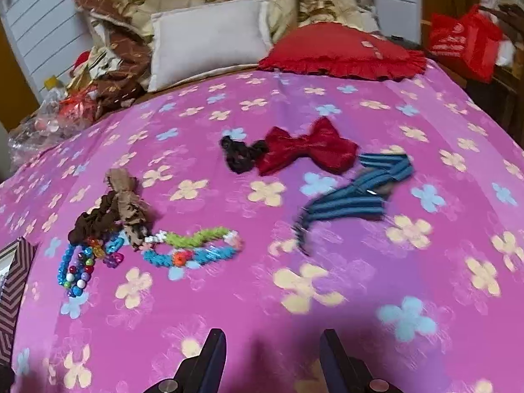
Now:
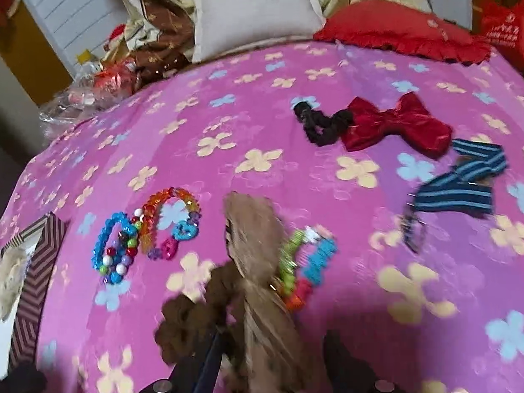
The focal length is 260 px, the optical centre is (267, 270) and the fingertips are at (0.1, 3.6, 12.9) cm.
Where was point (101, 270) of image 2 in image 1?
[65, 286]
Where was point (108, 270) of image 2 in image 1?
[70, 285]
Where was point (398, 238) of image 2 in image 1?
[293, 245]
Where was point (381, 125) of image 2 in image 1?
[290, 150]
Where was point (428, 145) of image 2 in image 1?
[331, 163]
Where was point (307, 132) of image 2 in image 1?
[229, 162]
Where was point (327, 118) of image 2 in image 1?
[247, 148]
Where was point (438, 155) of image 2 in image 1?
[342, 171]
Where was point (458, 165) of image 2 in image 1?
[357, 178]
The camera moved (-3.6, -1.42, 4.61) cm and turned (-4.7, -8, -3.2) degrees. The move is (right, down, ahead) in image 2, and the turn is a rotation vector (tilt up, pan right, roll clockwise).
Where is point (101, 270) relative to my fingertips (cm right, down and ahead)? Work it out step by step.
Match in image 1: (65, 286)
Lens distortion: too large to triangulate
Estimated depth ≈ 19.8 cm
Right of the camera ≈ -14.9 cm
Down from the camera ≈ 0.0 cm
From the fingertips = (right, down, depth) - fingertips = (-14.9, 0.0, 19.8) - (0.1, 3.6, 12.9) = (-15.0, -3.6, 6.9) cm
Would the fingertips close on that exact spot? no
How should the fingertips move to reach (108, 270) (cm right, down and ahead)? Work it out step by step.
Match in image 1: (70, 285)
Lens distortion: too large to triangulate
Estimated depth ≈ 20.0 cm
Right of the camera ≈ -14.2 cm
Down from the camera ≈ 0.0 cm
From the fingertips = (right, down, depth) - fingertips = (-14.2, 0.0, 20.0) - (0.1, 3.6, 12.9) = (-14.3, -3.6, 7.1) cm
Would the fingertips close on that exact spot? no
